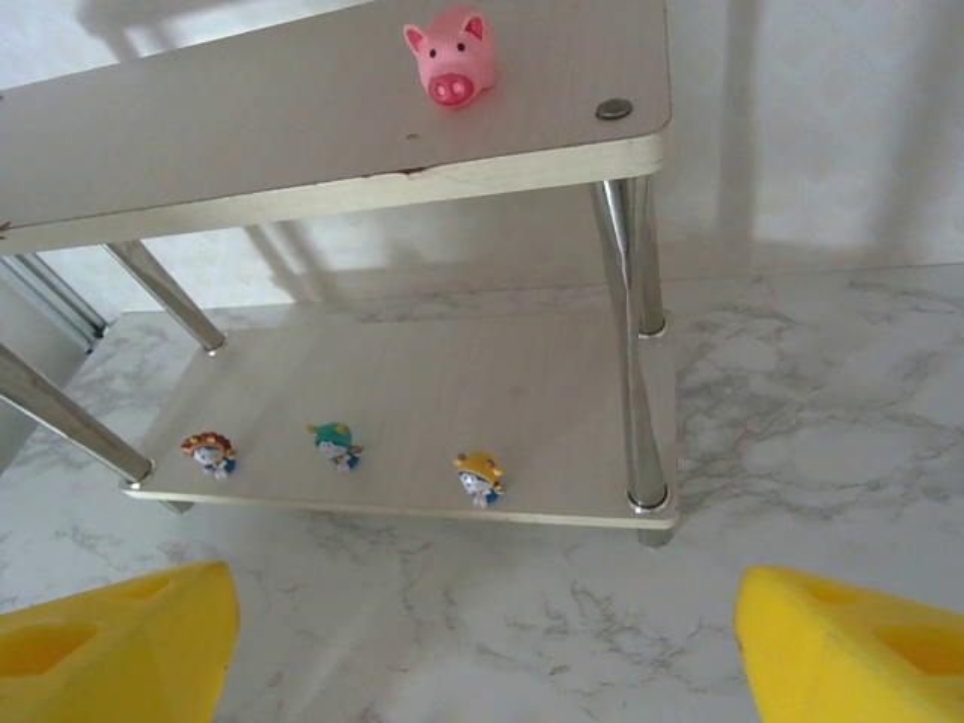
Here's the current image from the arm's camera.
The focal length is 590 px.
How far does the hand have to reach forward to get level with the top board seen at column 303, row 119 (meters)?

0.224 m

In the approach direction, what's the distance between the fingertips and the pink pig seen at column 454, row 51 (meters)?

0.183 m

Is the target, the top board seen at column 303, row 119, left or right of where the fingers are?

Left

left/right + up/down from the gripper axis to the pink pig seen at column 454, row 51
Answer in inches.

0.5 in to the left, 3.4 in up

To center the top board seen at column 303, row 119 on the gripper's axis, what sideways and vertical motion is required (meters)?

0.085 m to the left, 0.062 m up

